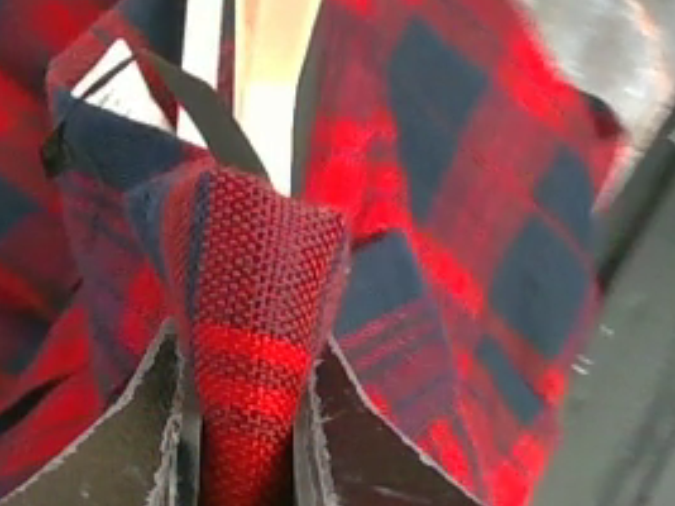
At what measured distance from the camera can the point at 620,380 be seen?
18.77 inches

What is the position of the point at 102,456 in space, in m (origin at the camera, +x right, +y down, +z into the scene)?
(-0.022, 0.019, 0.091)

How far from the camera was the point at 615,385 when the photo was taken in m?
0.475

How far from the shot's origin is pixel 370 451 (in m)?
0.094

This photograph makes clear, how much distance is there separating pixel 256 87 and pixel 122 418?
5.2 cm

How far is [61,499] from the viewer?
0.269 feet

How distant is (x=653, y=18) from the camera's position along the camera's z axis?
1.847 feet

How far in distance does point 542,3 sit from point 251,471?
0.484 m

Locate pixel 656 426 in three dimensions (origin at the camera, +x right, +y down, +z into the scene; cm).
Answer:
(14.6, 8.0, 47.2)

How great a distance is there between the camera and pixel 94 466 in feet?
0.293

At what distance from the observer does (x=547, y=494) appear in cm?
44.6

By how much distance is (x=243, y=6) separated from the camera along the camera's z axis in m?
0.137

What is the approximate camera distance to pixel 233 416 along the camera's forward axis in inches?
4.09

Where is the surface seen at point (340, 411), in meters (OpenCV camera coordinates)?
(0.000, 0.016, 0.104)
